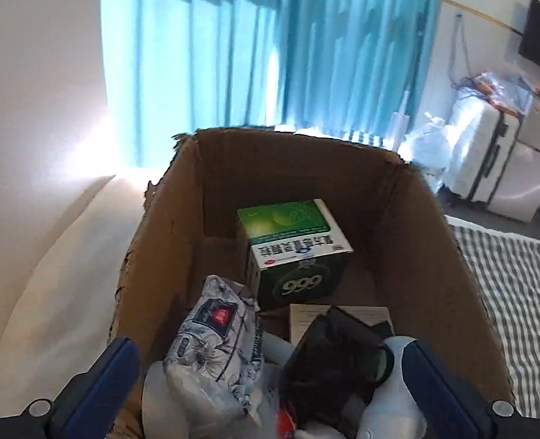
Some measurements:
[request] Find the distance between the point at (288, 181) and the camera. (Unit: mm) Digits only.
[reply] 310
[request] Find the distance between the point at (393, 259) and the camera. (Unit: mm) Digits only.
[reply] 312
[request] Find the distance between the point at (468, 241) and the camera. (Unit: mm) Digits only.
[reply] 412
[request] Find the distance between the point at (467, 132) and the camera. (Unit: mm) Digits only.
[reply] 1449
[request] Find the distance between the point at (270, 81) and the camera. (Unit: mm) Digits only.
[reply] 1847
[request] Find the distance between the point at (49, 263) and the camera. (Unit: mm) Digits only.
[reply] 311
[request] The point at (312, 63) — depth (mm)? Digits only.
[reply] 1813
